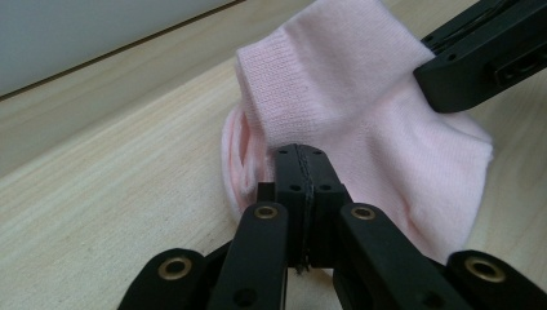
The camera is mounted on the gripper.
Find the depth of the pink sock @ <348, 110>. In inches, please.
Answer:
The depth is 3.8 inches.
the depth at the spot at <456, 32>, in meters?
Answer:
The camera is 0.103 meters from the spot at <456, 32>.
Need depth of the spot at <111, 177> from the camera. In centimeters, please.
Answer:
Its depth is about 11.6 centimeters.
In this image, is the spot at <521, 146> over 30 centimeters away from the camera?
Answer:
no
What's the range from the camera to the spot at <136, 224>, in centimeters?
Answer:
It's 10.7 centimeters away.
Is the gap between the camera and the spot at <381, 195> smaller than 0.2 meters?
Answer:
yes
